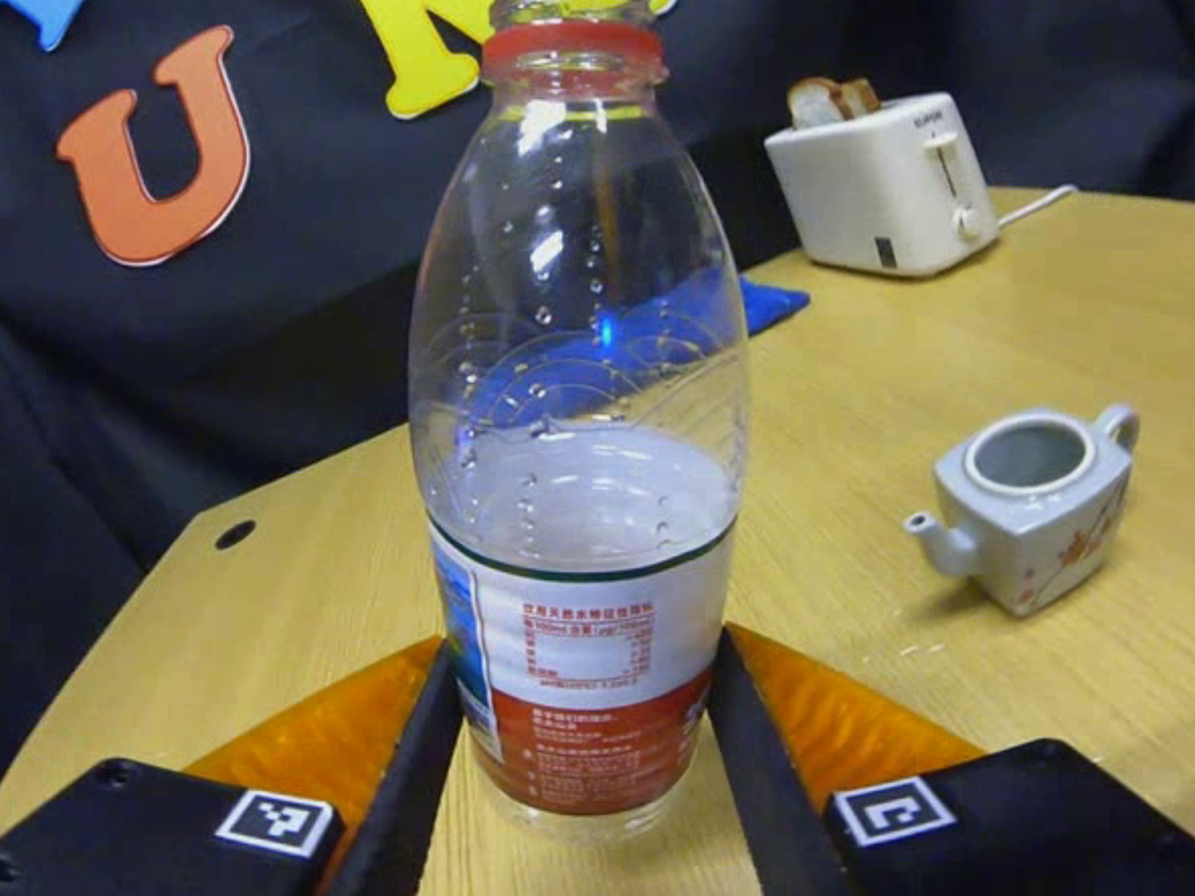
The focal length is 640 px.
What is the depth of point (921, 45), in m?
0.598
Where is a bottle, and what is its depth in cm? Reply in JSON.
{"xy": [579, 310], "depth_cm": 9.5}
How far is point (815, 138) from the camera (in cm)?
48.5
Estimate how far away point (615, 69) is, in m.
0.097
